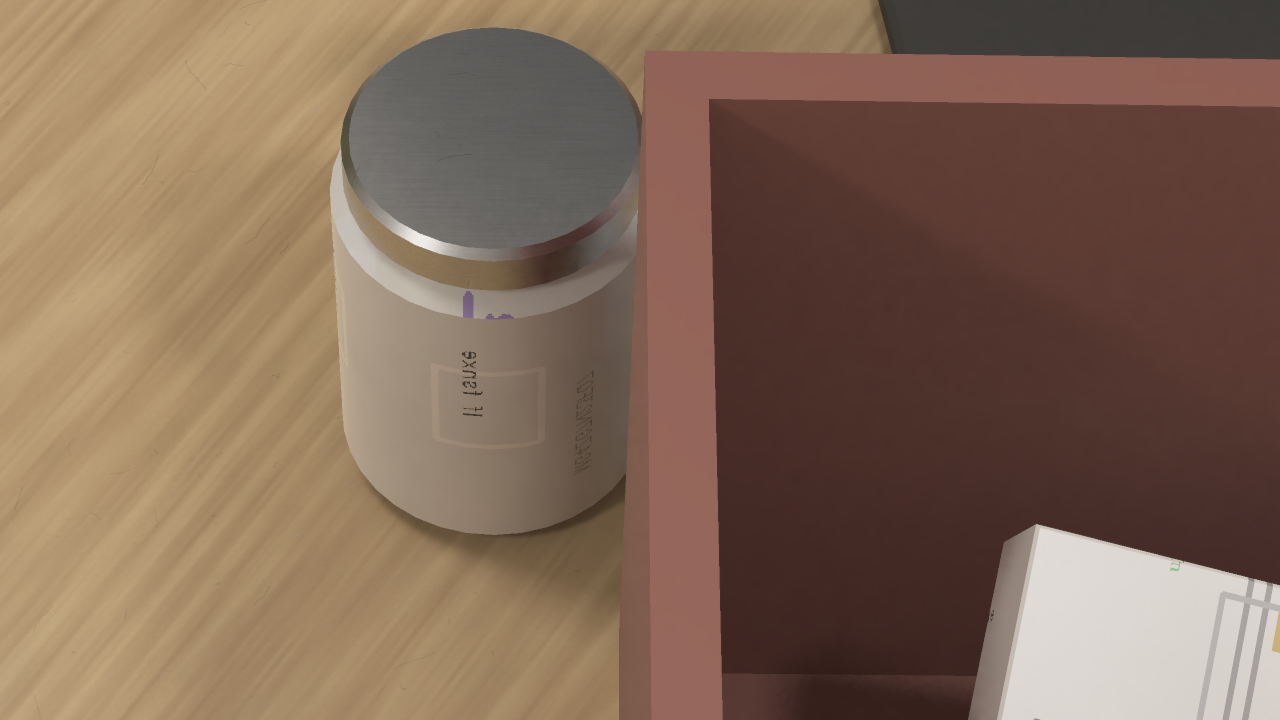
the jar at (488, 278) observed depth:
889 millimetres
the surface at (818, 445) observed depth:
871 millimetres
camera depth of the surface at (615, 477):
974 millimetres
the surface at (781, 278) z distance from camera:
822 millimetres
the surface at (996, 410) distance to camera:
860 millimetres
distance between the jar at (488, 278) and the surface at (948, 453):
114 millimetres
